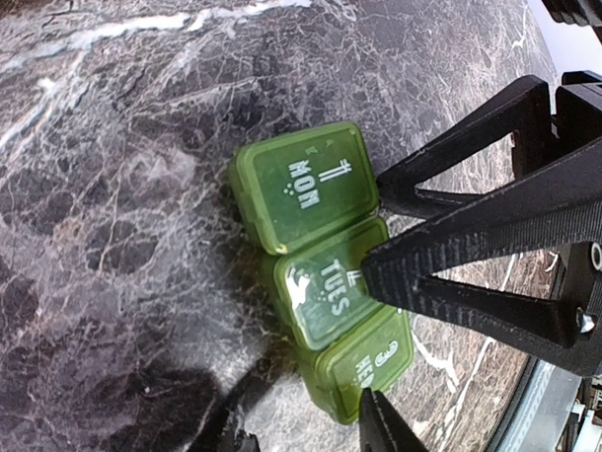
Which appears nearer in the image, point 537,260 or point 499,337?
point 499,337

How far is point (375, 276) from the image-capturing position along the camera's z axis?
0.090 metres

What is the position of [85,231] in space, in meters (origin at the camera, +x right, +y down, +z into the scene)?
(-0.057, 0.001, 0.077)

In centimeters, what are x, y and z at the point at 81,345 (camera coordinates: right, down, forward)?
(-5.9, 3.2, 7.4)

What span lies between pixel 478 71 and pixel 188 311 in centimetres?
23.1

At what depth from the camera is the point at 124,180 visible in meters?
0.083

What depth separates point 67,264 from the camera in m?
0.074

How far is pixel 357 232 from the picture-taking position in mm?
96

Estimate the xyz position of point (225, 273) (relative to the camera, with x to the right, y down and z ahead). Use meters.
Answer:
(-0.023, 0.014, 0.099)

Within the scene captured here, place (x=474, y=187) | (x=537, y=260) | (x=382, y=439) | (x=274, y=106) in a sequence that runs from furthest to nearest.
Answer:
(x=537, y=260)
(x=474, y=187)
(x=274, y=106)
(x=382, y=439)

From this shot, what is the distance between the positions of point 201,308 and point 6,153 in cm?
7.1

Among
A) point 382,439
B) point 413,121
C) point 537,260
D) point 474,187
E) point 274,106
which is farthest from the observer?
point 537,260

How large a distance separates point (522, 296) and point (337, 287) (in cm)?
5.7

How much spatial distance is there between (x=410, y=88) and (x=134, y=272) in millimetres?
143

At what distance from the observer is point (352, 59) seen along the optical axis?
0.130 metres

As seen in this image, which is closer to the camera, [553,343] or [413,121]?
[553,343]

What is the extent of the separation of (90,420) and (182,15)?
12.7 centimetres

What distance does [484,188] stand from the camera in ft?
0.626

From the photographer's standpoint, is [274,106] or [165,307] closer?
[165,307]

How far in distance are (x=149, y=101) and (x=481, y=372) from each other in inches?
9.57

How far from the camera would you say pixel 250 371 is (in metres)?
0.103

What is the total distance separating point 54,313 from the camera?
0.233 ft

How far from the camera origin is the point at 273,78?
0.357 feet
